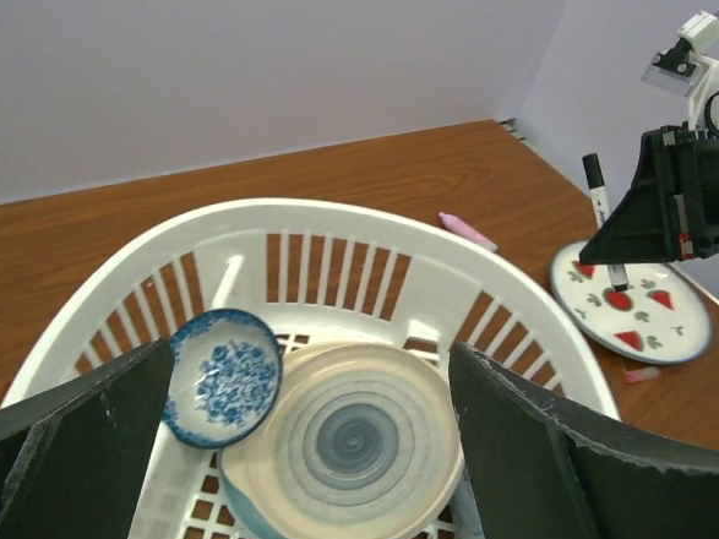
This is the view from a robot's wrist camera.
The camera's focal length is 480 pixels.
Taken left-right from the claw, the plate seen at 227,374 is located ninety-one millimetres to the left.
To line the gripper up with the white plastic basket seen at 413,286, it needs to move ninety millimetres to the right.
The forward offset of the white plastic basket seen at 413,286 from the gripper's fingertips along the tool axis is two hundred thirty-eight millimetres.
